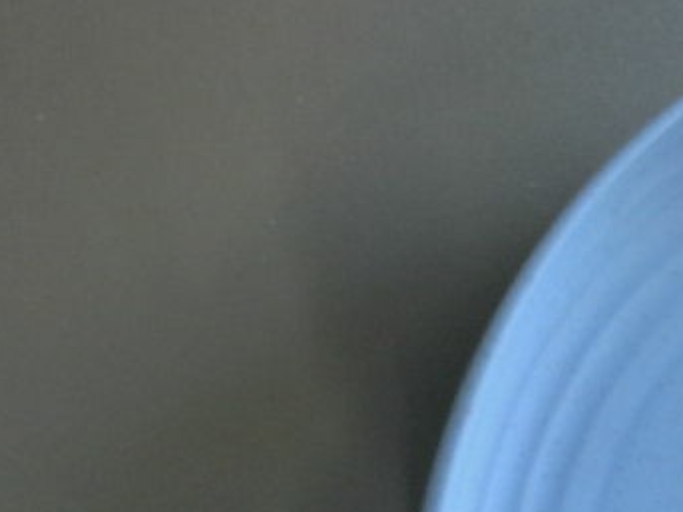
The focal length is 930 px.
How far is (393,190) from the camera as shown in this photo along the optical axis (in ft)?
0.586

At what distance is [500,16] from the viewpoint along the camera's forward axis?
0.590 ft

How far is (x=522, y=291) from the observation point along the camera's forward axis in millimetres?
178

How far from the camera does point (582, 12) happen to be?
183 millimetres

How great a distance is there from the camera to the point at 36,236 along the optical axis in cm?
16.8

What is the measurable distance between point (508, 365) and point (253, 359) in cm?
4.8

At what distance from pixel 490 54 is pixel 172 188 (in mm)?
67

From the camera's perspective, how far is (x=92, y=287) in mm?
171

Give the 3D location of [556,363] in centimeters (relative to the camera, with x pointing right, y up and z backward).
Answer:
(4.2, -2.1, -18.1)

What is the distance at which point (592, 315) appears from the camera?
0.182 m

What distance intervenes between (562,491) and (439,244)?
53 mm

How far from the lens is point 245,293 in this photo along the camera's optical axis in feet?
0.576

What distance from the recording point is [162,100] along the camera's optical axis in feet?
0.559

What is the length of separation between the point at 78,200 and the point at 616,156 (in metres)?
0.104

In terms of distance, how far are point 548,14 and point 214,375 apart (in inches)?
3.78

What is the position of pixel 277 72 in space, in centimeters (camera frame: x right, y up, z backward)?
(-1.2, 3.5, -17.4)

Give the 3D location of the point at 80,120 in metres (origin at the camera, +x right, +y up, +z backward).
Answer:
(-0.048, 0.025, -0.168)
